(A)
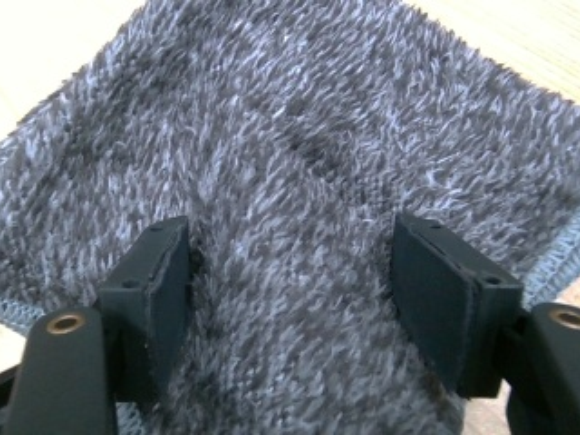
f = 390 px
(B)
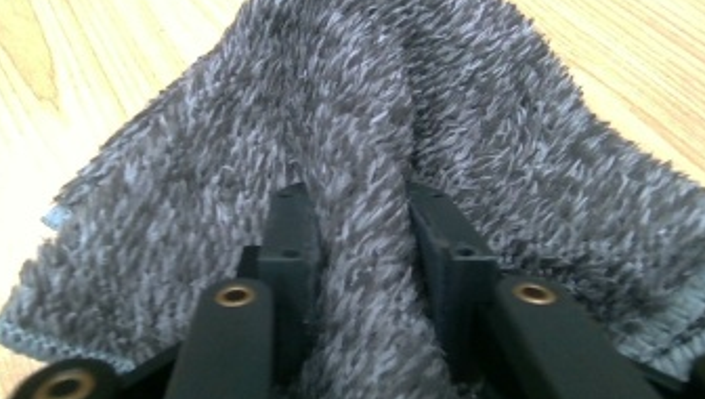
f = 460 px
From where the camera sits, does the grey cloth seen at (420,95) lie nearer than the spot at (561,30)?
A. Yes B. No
A

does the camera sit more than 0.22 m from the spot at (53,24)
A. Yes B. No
B

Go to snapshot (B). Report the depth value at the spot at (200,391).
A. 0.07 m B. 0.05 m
B

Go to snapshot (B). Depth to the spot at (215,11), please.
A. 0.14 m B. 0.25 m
A

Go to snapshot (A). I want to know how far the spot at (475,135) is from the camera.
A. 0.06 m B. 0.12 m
B

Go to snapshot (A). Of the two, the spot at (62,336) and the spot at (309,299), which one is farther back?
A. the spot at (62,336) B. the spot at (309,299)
B

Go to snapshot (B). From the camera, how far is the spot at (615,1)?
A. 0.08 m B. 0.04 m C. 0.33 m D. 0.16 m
D

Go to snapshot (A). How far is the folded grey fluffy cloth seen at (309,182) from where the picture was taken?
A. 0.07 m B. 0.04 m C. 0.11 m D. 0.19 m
C

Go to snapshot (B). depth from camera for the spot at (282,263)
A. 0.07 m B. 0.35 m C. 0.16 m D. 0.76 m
A

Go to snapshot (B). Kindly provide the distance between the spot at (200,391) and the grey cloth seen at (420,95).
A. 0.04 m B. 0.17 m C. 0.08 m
C

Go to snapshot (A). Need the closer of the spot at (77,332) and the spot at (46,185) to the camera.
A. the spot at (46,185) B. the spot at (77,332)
B

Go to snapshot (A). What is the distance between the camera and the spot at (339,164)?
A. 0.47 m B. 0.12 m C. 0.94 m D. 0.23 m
B

